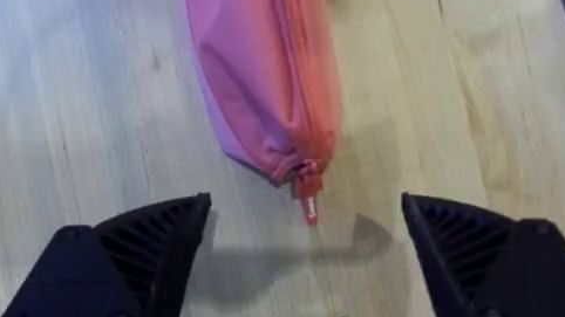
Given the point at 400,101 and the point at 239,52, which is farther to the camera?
the point at 400,101

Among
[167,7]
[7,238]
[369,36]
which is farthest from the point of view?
[369,36]

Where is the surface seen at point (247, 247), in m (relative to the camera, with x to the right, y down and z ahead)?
(-0.022, 0.058, 0.281)

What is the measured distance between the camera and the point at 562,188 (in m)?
0.323

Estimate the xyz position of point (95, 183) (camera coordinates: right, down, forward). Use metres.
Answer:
(-0.115, 0.015, 0.271)

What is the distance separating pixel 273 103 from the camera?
224mm

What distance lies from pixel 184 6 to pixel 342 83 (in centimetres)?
11.9

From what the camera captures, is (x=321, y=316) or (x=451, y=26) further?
(x=451, y=26)

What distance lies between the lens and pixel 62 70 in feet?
0.902

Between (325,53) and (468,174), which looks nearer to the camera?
(325,53)

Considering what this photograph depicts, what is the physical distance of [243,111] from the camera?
0.245m

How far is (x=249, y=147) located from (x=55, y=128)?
121mm

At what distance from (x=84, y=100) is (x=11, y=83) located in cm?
4.3

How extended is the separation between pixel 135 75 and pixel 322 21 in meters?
0.126

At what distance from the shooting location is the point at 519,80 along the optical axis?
0.327 m

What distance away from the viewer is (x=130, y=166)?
0.904 ft

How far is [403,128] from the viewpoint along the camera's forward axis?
0.307 metres

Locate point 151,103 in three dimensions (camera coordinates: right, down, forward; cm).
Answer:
(-8.4, -3.5, 28.1)

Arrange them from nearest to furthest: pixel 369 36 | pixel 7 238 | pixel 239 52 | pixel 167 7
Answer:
1. pixel 239 52
2. pixel 7 238
3. pixel 167 7
4. pixel 369 36

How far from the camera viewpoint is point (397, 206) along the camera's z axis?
30.0cm

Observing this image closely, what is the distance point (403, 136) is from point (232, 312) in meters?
0.169

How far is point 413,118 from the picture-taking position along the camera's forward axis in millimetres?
309

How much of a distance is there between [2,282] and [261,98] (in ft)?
0.616
